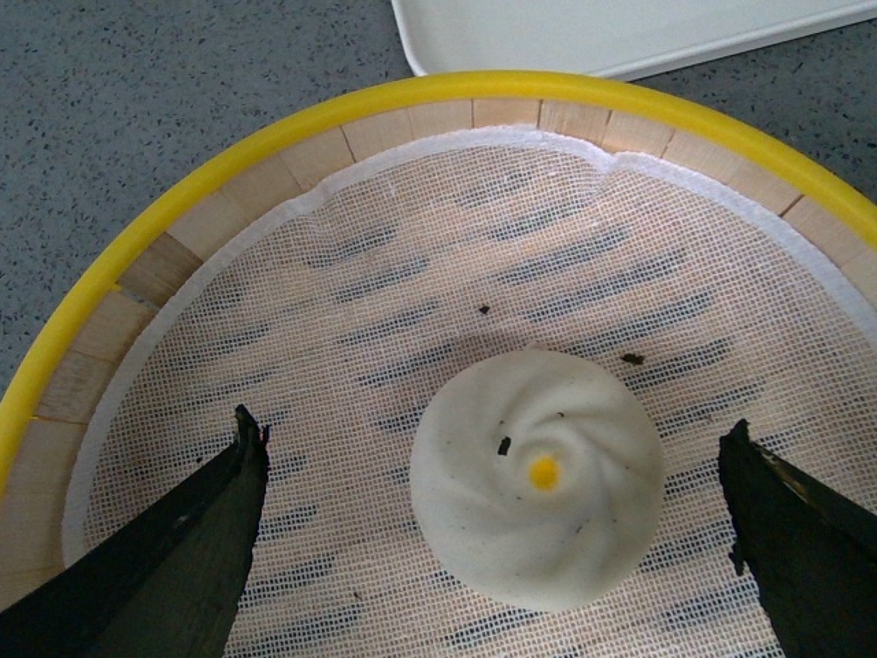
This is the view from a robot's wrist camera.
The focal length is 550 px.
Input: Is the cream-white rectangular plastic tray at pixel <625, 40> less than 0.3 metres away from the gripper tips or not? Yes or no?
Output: Yes
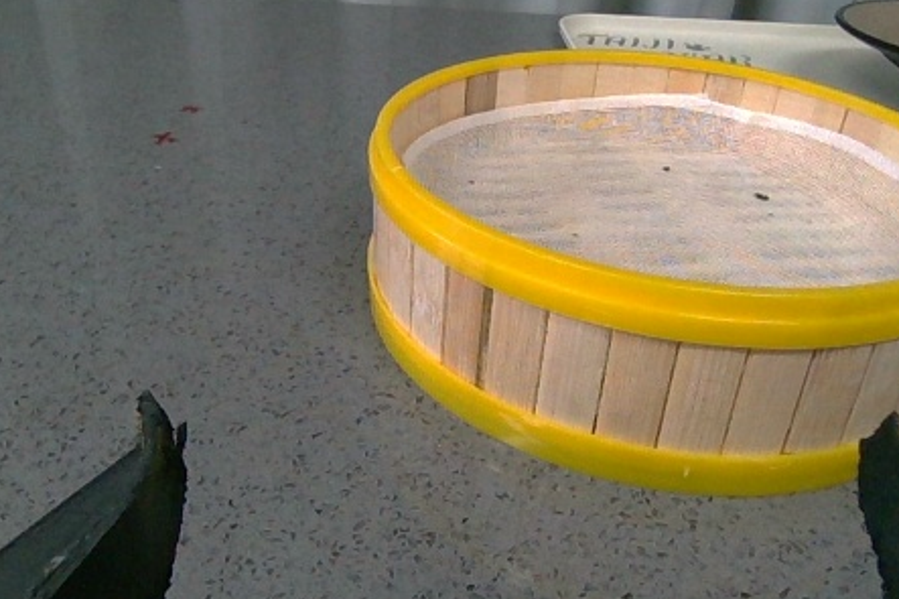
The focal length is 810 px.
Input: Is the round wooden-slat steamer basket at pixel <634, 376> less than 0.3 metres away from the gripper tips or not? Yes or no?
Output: Yes
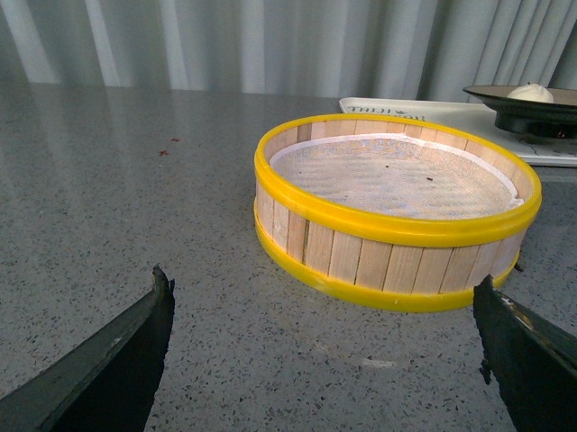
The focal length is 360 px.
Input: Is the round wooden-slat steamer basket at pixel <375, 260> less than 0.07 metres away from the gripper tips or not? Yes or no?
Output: No
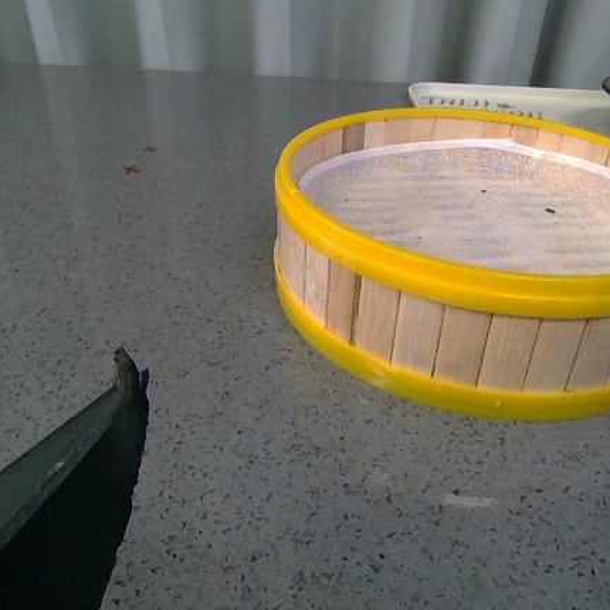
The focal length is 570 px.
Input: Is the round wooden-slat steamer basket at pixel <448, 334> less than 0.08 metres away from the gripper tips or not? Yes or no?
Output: No
